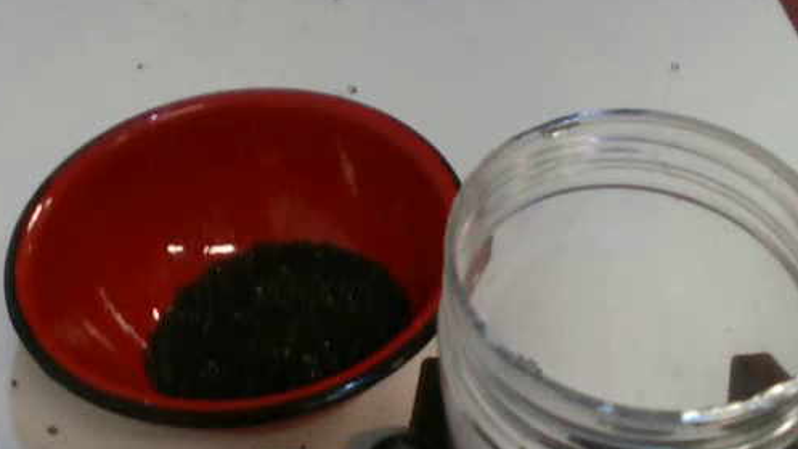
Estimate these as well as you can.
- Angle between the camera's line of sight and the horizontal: 46 degrees
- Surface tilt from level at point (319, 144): 65 degrees
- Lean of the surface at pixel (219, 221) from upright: 37 degrees
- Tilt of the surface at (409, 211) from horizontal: 65 degrees
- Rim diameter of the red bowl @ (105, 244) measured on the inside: 139 millimeters
